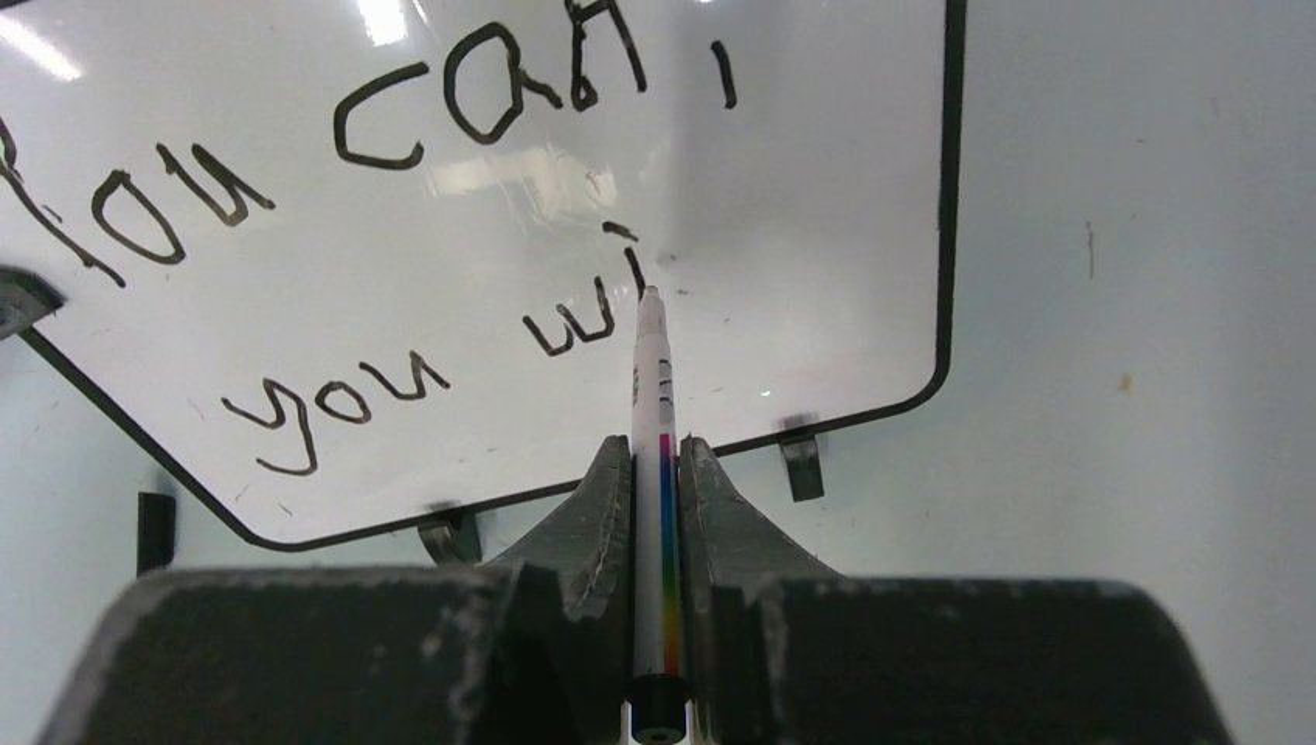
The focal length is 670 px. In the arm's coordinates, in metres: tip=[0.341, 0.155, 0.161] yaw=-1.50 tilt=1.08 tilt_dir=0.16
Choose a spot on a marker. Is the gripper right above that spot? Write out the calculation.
Marker: at (660, 689)
Going straight down, the gripper lands at: (661, 451)
Error right in the picture ≈ 0.009 m
Error up in the picture ≈ -0.036 m
Picture right, in the arm's axes = (cos(yaw), sin(yaw)) = (cos(-1.50), sin(-1.50)) = (0.071, -0.997)
Picture up, in the arm's axes = (-sin(yaw), cos(yaw)) = (0.997, 0.071)
Move = error right × picture right + error up × picture up = 0.009 × (0.071, -0.997) + (-0.036) × (0.997, 0.071) = (-0.035, -0.012) m
New position = tip + move = (0.341, 0.155) + (-0.035, -0.012) = (0.306, 0.143) m
Distance to move = √((-0.035)² + (-0.012)²) = 0.037 m
Lined up (within 0.02 m)? 0.037 ≥ 0.02, so no
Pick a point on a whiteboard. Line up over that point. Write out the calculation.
Whiteboard: at (340, 187)
Going straight down, the gripper lands at: (661, 451)
Error right in the picture ≈ -0.095 m
Error up in the picture ≈ 0.077 m
Picture right, in the arm's axes = (cos(yaw), sin(yaw)) = (cos(-1.50), sin(-1.50)) = (0.071, -0.997)
Picture up, in the arm's axes = (-sin(yaw), cos(yaw)) = (0.997, 0.071)
Move = error right × picture right + error up × picture up = -0.095 × (0.071, -0.997) + 0.077 × (0.997, 0.071) = (0.070, 0.100) m
New position = tip + move = (0.341, 0.155) + (0.070, 0.100) = (0.411, 0.255) m
Distance to move = √(0.070² + 0.100²) = 0.122 m
Lined up already (within 0.02 m)? 0.122 ≥ 0.02, so no
